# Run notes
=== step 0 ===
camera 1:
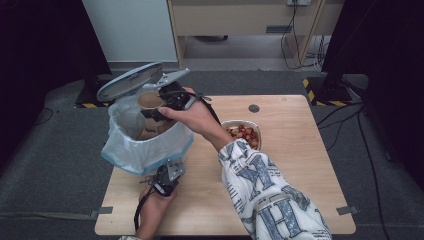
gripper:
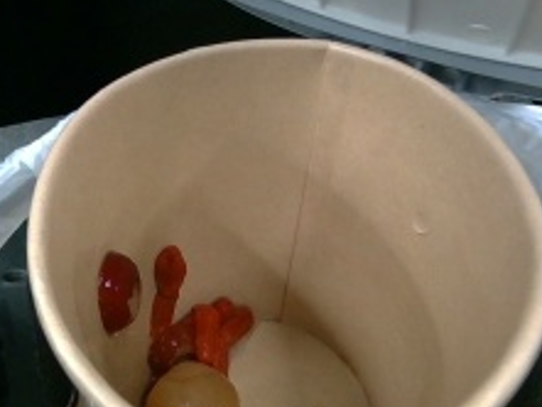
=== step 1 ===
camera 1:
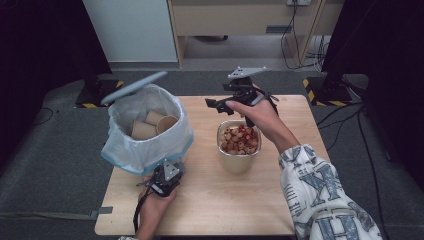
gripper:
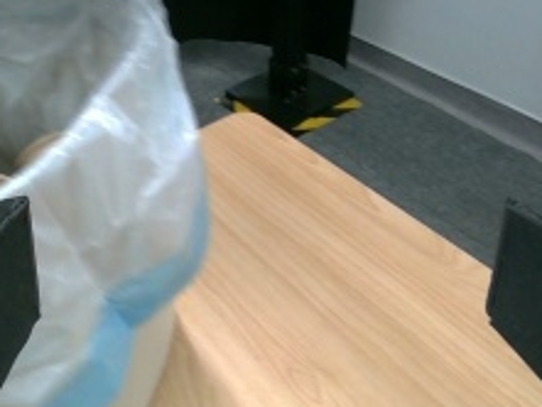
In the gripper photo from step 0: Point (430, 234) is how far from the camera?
10.2 centimetres

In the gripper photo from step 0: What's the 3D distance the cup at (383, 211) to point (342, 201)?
1.5 centimetres

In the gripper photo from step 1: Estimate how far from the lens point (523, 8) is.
138.5 centimetres

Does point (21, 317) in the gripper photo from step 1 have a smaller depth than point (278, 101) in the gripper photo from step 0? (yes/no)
Yes

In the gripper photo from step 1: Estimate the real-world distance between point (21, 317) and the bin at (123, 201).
12.7 centimetres

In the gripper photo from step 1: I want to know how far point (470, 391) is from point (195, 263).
23.1 centimetres

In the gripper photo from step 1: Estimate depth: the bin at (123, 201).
20.9 centimetres

